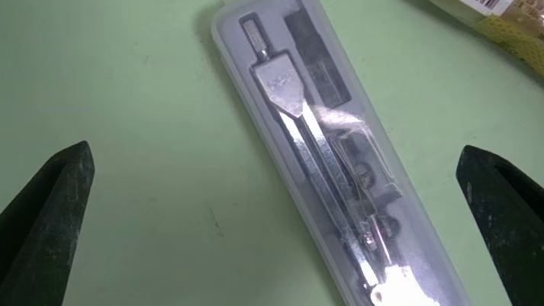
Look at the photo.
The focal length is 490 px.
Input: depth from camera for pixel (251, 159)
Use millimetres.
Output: 169
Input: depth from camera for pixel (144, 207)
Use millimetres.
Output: 163
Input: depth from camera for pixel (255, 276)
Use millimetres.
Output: 166
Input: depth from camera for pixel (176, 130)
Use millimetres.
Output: 167
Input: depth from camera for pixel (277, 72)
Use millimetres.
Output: 158
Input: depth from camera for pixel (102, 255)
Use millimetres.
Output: 159
